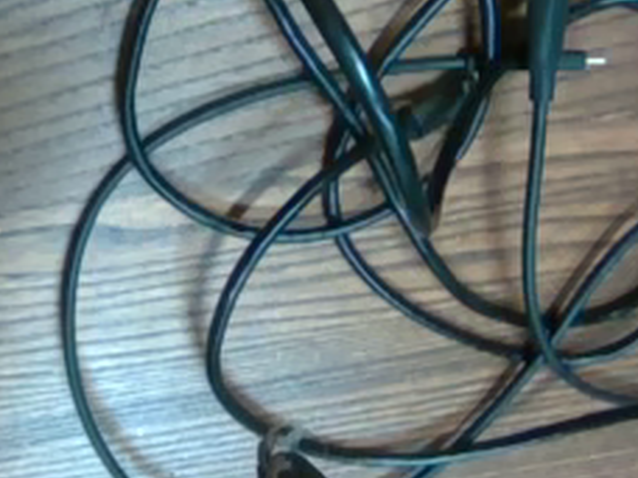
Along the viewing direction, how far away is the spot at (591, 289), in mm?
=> Roughly 341mm.
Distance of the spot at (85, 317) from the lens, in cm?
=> About 28.6cm from the camera.
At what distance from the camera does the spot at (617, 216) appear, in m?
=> I'd estimate 0.338m.
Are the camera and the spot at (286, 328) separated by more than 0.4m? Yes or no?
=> No
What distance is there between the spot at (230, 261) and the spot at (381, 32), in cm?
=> approx 8.5cm
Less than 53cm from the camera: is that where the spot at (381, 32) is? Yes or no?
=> Yes
